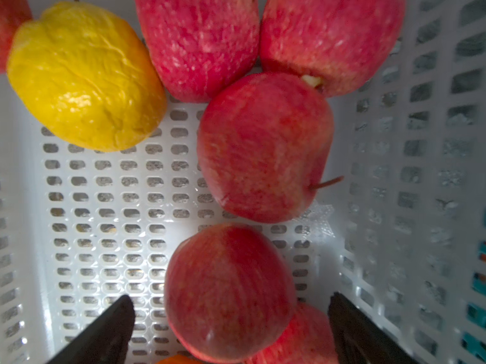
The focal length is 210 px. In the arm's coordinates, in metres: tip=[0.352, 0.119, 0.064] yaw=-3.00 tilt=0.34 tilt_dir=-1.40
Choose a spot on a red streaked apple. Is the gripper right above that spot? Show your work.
Red streaked apple: pixel (229, 292)
Going straight down, the gripper lands at: (230, 307)
Error right in the picture: about 0.000 m
Error up in the picture: about 0.013 m
Picture right, in the arm's axes = (cos(yaw), sin(yaw)) = (cos(-3.00), sin(-3.00)) = (-0.990, -0.141)
Picture up, in the arm's axes = (-sin(yaw), cos(yaw)) = (0.141, -0.990)
Move = error right * picture right + error up * picture up = 0.000 * (-0.990, -0.141) + 0.013 * (0.141, -0.990) = (0.002, -0.013) m
Goal = tip + move = (0.352, 0.119) + (0.002, -0.013) = (0.354, 0.106) m
Length of the move = sqrt(0.002^2 + (-0.013)^2) = 0.013 m
Lined up (within 0.02 m)? 0.013 < 0.02, so yes
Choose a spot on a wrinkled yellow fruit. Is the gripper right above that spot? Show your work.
Wrinkled yellow fruit: pixel (86, 76)
Going straight down, the gripper lands at: (230, 307)
Error right in the picture: about -0.051 m
Error up in the picture: about 0.088 m
Picture right, in the arm's axes = (cos(yaw), sin(yaw)) = (cos(-3.00), sin(-3.00)) = (-0.990, -0.141)
Picture up, in the arm's axes = (-sin(yaw), cos(yaw)) = (0.141, -0.990)
Move = error right * picture right + error up * picture up = -0.051 * (-0.990, -0.141) + 0.088 * (0.141, -0.990) = (0.063, -0.080) m
Goal = tip + move = (0.352, 0.119) + (0.063, -0.080) = (0.415, 0.039) m
Length of the move = sqrt(0.063^2 + (-0.080)^2) = 0.102 m
Lined up (within 0.02 m)? 0.102 >= 0.02, so no
